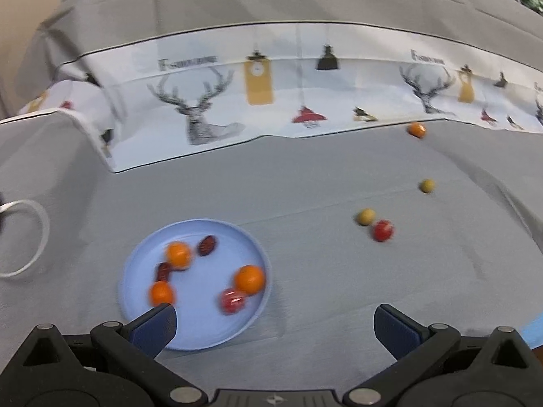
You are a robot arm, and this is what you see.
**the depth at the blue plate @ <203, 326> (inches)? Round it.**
14

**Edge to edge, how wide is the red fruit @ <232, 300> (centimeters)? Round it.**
3

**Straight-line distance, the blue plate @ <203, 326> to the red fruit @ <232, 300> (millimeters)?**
51

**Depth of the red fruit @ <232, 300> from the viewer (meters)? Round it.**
0.35

